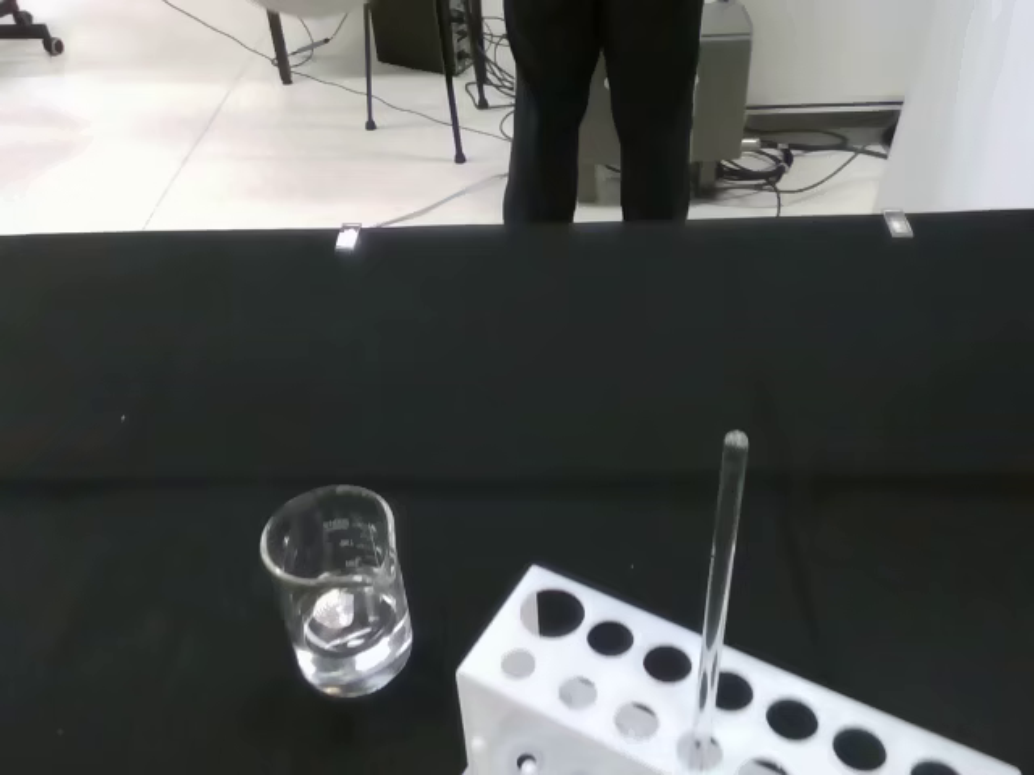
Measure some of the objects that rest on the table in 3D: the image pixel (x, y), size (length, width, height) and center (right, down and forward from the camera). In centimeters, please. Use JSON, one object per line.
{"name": "glass beaker", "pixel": [330, 556], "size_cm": [6.9, 6.5, 9.7], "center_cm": [-9.4, 11.2, 53.5]}

